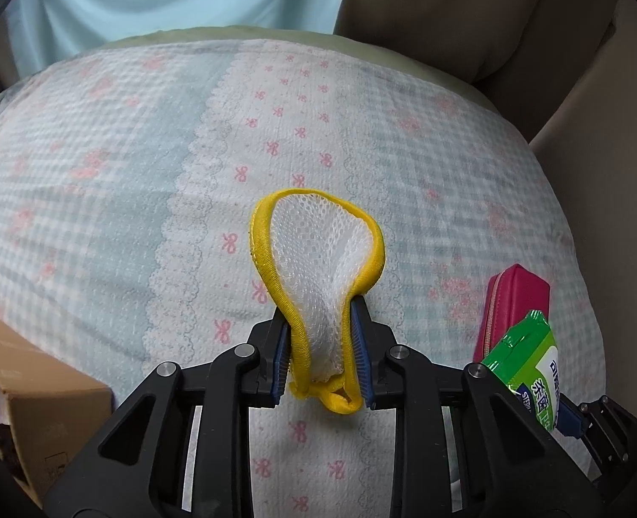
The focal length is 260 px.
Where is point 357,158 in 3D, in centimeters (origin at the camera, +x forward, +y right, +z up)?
(23.2, 3.7, 9.5)

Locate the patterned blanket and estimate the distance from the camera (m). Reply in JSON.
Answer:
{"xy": [110, 168], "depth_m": 0.177}

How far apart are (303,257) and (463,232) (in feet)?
0.607

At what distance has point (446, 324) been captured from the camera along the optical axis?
0.612 feet

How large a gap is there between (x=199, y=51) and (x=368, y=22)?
343 millimetres

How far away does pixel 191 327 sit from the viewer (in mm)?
153

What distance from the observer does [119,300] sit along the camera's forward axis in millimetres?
145

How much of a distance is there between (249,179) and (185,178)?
0.182 feet

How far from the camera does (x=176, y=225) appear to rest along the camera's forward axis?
0.573 ft

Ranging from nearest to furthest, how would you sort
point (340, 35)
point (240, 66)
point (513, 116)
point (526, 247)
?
point (526, 247)
point (240, 66)
point (340, 35)
point (513, 116)

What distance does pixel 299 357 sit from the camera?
0.322ft

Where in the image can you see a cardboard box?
(39, 384)

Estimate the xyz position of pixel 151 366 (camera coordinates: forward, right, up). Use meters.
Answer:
(0.137, -0.110, -0.074)

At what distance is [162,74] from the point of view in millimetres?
234

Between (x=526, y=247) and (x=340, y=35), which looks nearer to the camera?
(x=526, y=247)

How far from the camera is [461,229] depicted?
226mm

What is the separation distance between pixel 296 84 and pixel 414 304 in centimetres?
27.3

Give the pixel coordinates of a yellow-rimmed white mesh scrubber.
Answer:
[318, 248]

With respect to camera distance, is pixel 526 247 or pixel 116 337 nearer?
pixel 116 337

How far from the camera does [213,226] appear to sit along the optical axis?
180 mm
